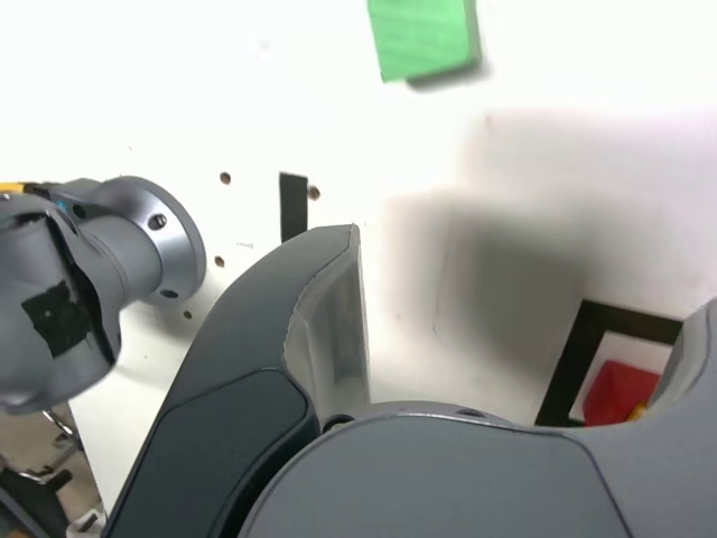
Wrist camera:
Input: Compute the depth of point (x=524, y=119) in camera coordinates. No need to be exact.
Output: Around 0.22 meters.
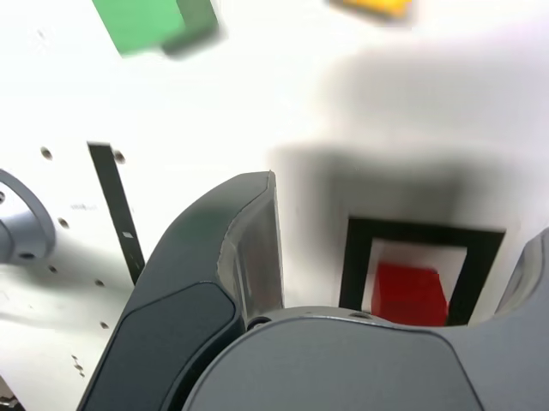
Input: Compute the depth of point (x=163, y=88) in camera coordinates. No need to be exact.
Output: Around 0.21 meters.
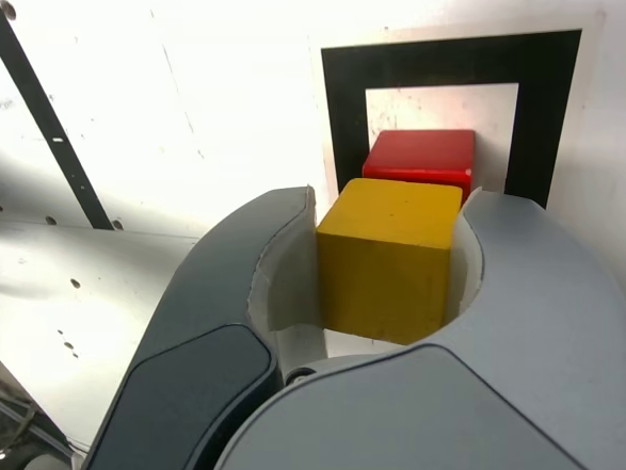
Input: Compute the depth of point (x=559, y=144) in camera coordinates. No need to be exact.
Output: Around 0.17 meters.
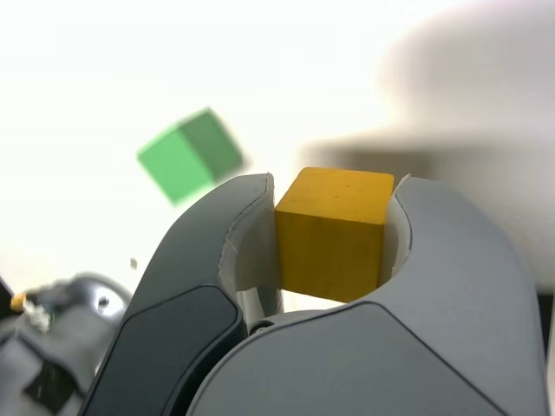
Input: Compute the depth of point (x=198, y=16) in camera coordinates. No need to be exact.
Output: Around 0.19 meters.
